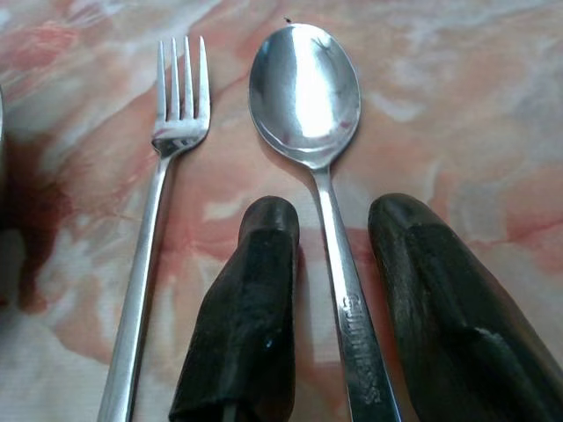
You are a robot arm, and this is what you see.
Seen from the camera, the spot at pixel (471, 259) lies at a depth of 69 mm.
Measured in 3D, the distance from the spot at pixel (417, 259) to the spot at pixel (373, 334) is 30 mm.
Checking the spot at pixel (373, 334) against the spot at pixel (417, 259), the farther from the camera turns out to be the spot at pixel (373, 334).
